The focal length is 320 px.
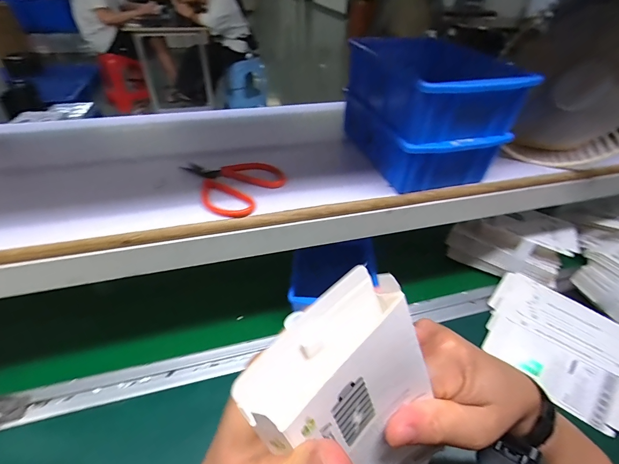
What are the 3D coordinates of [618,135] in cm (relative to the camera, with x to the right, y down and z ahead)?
(39.3, -12.2, 41.1)

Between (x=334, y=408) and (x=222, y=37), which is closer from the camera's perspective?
(x=334, y=408)

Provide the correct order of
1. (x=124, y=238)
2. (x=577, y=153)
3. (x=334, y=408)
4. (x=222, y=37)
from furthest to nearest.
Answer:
(x=222, y=37) > (x=577, y=153) > (x=124, y=238) > (x=334, y=408)

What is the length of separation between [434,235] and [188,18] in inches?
95.02

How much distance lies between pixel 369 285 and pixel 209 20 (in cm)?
257.5

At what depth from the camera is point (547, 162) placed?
17.43 inches

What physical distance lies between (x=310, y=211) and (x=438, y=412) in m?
0.220

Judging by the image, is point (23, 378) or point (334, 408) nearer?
point (334, 408)

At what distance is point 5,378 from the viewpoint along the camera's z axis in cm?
42.7

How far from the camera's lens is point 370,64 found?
0.379 m

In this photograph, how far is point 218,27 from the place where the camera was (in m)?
2.204

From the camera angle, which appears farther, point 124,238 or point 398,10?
point 398,10

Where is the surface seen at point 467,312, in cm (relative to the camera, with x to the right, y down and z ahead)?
(25.8, 13.1, 52.7)

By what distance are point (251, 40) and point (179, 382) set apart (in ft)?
8.867

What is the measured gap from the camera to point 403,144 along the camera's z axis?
0.338 metres

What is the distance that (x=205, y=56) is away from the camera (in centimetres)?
232.4

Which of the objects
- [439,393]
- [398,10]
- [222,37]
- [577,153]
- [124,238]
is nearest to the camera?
[439,393]

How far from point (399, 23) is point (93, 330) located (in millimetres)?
1114

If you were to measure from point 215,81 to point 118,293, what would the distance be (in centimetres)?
249.7

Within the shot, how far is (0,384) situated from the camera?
42.2cm

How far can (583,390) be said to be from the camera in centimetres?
42.1

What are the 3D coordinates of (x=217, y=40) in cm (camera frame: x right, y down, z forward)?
(-66.3, -137.9, 232.9)

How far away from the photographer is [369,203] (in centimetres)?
36.2
